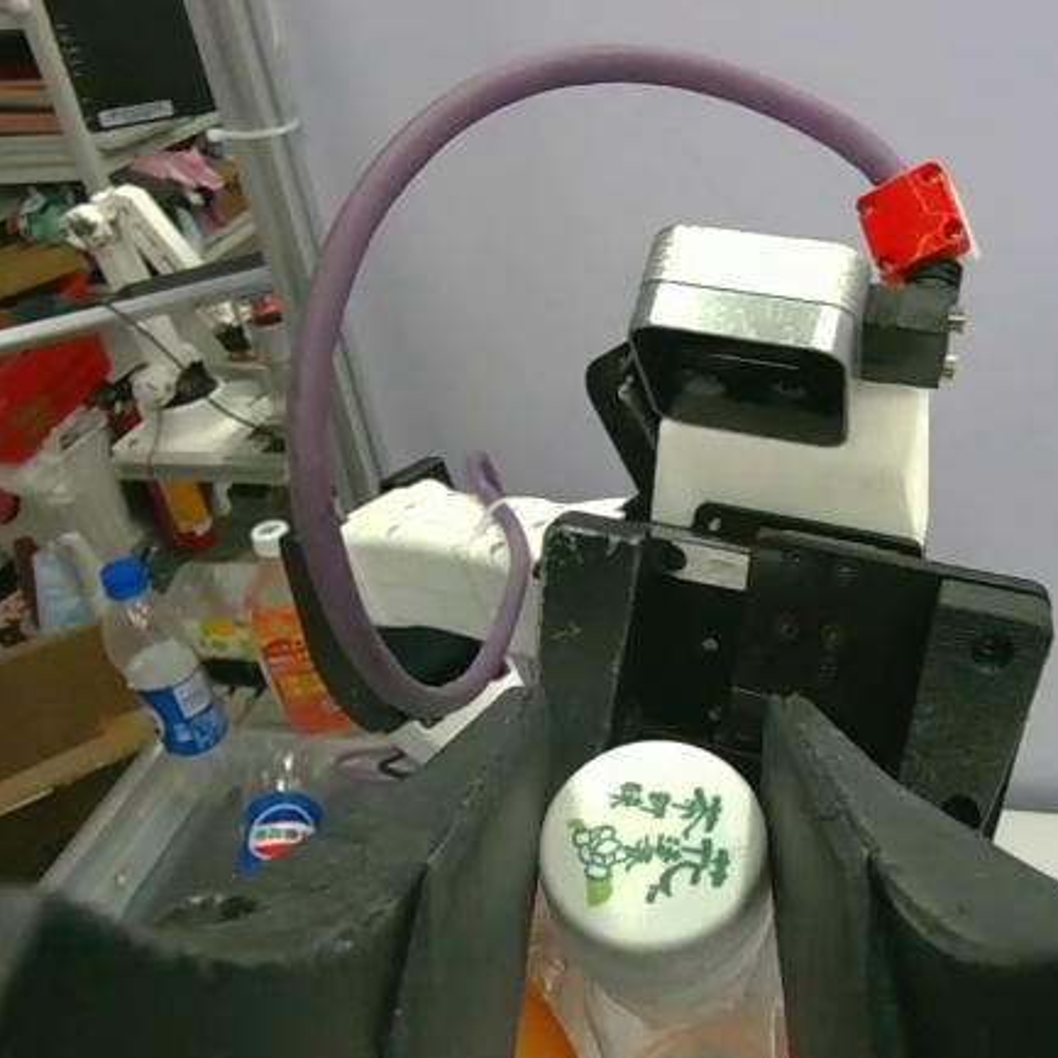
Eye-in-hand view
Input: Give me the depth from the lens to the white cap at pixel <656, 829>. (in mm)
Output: 130 millimetres
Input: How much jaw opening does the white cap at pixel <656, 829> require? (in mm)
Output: 27 millimetres
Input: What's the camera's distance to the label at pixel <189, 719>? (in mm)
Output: 855 millimetres
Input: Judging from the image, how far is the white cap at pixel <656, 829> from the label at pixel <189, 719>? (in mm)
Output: 827 millimetres
